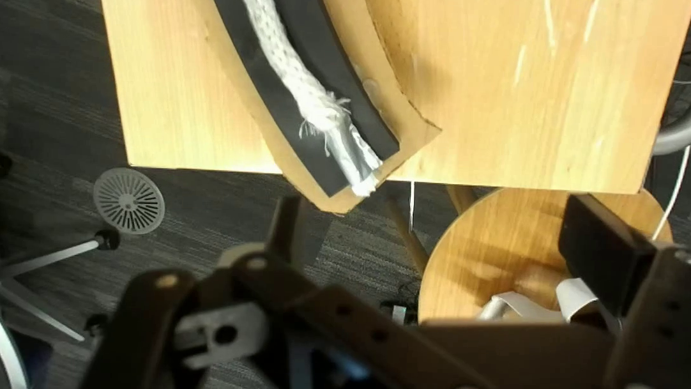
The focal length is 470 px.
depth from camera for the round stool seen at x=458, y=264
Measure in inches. 22.5 inches
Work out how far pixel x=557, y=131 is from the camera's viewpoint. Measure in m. 0.380 metres
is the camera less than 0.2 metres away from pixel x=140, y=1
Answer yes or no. no
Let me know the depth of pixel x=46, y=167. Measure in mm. 1460 millimetres
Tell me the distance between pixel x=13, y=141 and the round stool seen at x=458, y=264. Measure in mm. 1457 millimetres
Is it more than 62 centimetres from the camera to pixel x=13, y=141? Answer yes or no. yes
